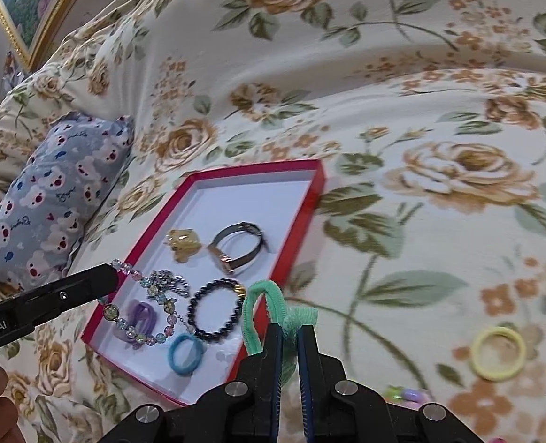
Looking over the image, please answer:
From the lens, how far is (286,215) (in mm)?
321

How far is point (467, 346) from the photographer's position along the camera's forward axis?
14.2 cm

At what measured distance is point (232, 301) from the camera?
0.259 metres

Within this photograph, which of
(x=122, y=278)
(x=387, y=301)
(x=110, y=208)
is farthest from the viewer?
(x=110, y=208)

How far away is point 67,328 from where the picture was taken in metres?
0.392

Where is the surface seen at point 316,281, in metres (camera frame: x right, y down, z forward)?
(0.037, 0.050, 0.240)

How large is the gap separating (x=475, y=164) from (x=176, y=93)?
0.589 metres

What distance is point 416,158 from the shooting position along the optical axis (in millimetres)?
287

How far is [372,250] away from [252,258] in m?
0.116

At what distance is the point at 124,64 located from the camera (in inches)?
24.37

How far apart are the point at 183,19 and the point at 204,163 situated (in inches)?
13.13

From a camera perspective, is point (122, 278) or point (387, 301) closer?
point (387, 301)

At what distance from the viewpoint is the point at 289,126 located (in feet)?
1.571

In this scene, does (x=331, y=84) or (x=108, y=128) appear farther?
(x=108, y=128)

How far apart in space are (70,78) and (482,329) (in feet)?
3.772

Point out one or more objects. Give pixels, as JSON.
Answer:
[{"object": "green hair tie", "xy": [262, 311]}, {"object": "glass-bead bracelet", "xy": [140, 306]}]

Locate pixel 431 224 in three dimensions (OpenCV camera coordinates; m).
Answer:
(0.136, -0.001, 0.223)

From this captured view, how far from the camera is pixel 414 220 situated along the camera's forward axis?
235mm
